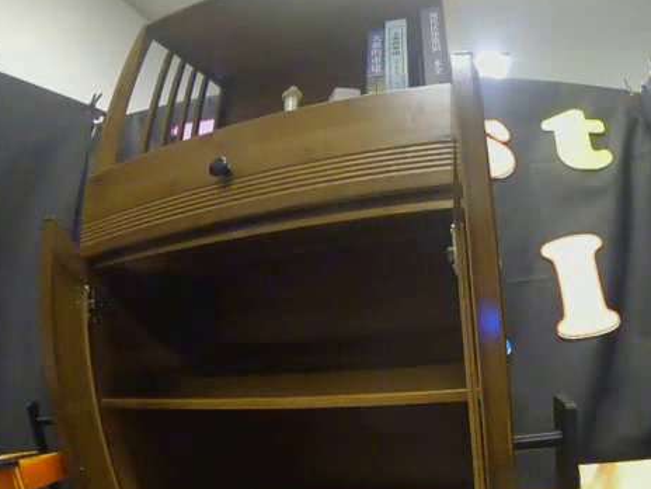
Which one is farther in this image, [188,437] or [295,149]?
[188,437]

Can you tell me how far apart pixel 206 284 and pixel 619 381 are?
3.390ft

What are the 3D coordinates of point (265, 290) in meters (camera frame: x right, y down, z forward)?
(-0.119, 0.096, 0.885)

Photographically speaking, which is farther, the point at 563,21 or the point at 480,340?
the point at 563,21

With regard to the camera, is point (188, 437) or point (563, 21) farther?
point (563, 21)

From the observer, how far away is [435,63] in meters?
0.640

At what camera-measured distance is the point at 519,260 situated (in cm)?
110.1

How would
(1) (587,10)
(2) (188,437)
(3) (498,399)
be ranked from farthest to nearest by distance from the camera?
(1) (587,10)
(2) (188,437)
(3) (498,399)

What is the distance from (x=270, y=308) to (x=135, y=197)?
0.386 m

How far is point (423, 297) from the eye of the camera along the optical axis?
30.72 inches

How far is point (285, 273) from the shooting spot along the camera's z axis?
0.877 m

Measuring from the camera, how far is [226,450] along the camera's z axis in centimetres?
86.0

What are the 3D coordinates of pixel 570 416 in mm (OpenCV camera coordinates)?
(107, 86, 165)

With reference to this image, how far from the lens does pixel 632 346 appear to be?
0.932m

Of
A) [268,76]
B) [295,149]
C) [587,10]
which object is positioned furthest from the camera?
[587,10]

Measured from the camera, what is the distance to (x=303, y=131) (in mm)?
536

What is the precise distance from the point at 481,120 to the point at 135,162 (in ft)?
1.902

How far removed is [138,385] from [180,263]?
232 millimetres

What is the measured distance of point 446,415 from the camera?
0.730 m

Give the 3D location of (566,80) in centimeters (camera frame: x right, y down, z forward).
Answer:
(75.6, -69.4, 132.5)

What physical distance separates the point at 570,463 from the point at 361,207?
36.7cm

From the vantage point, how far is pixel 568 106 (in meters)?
1.260

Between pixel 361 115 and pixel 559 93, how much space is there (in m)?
1.118
